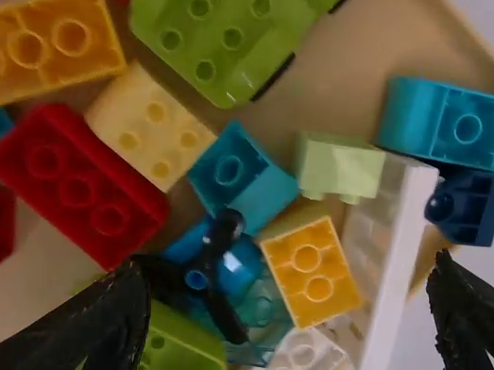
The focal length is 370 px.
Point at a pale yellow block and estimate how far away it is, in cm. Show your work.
Location: (150, 126)
Edges: (105, 89), (190, 166)
Size in pixels = √((190 − 105)² + (166 − 89)²) = 115 px
Real size ≈ 4.5 cm
Distance = focal length × real size / size in pixels = 370 × 4.5 / 115 = 14.5 cm
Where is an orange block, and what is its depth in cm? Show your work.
Location: (42, 48)
Edges: (25, 0), (49, 92)
Size in pixels = √((49 − 25)² + (92 − 0)²) = 95 px
Real size ≈ 3.3 cm
Distance = focal length × real size / size in pixels = 370 × 3.3 / 95 = 12.9 cm
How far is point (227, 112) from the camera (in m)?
0.169
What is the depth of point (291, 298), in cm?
16.5
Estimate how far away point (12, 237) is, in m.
0.164
